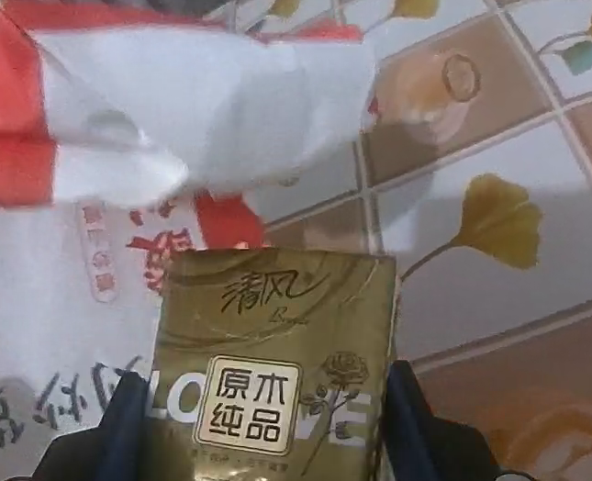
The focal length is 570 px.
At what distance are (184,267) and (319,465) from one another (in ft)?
0.164

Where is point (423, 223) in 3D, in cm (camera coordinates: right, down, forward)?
(5.1, -0.7, 22.0)

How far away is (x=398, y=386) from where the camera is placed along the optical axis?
0.100m

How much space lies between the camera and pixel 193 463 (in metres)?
0.097

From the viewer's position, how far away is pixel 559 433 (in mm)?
145

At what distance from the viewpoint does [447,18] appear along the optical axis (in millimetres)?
296

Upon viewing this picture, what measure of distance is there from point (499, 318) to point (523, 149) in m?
0.076

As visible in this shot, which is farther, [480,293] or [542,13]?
[542,13]

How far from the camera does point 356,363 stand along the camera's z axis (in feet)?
0.327

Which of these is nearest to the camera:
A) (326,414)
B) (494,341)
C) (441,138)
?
(326,414)

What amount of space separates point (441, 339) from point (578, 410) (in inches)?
2.19

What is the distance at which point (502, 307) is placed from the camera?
181 mm

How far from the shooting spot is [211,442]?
98 mm

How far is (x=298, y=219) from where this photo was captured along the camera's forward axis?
25.9 cm

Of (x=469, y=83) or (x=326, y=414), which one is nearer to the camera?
(x=326, y=414)

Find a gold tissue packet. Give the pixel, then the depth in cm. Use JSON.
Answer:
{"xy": [270, 432], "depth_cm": 9.7}

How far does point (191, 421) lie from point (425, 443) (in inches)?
1.70

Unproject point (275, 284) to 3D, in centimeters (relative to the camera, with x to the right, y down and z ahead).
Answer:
(-0.4, 0.9, 11.0)
